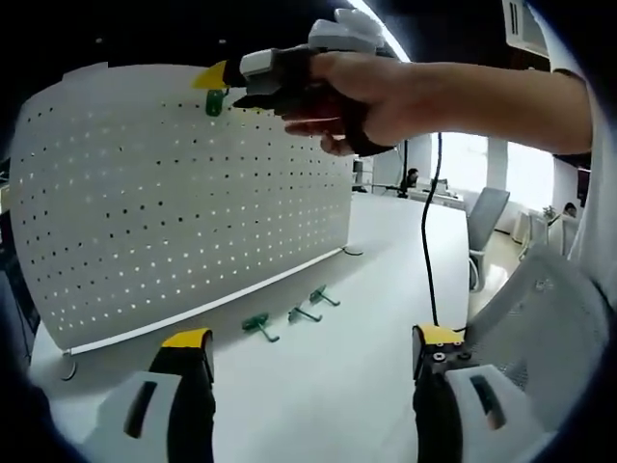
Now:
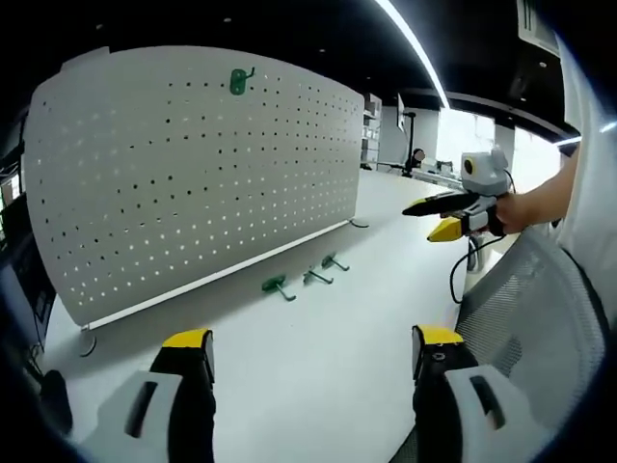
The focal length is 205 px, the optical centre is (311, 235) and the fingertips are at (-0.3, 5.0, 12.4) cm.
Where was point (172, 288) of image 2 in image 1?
[159, 318]
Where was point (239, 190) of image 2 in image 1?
[231, 218]
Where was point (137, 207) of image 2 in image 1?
[126, 233]
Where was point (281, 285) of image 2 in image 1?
[263, 325]
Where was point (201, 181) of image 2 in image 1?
[193, 208]
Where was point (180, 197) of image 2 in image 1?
[171, 223]
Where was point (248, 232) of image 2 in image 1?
[241, 262]
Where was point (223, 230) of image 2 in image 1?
[215, 259]
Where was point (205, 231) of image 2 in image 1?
[197, 260]
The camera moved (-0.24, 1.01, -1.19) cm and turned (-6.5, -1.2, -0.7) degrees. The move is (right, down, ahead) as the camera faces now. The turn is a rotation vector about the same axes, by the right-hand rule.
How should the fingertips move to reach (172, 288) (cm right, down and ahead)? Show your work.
In image 1: (159, 318)
Lens distortion: too large to triangulate
Depth by eye ≈ 25.9 cm
Right of the camera ≈ -21.9 cm
Down from the camera ≈ 8.3 cm
From the fingertips = (right, down, depth) - fingertips = (-21.9, 8.3, 25.9) - (-0.3, 5.0, 12.4) = (-21.6, 3.3, 13.5) cm
If I closed now, would that point be between the fingertips? no
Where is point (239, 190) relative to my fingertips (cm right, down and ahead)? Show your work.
In image 1: (231, 218)
Lens distortion: small
With the camera's turn undone = (231, 218) rotated by (6.5, 1.2, 0.7) degrees = (235, 194)
Disparity in x = 235 - 239 = -4 px, too small to triangulate
Depth by eye ≈ 30.5 cm
Right of the camera ≈ -11.4 cm
Down from the camera ≈ -7.2 cm
From the fingertips = (right, down, depth) - fingertips = (-11.4, -7.2, 30.5) - (-0.3, 5.0, 12.4) = (-11.1, -12.2, 18.1) cm
If I closed now, would that point be between the fingertips? no
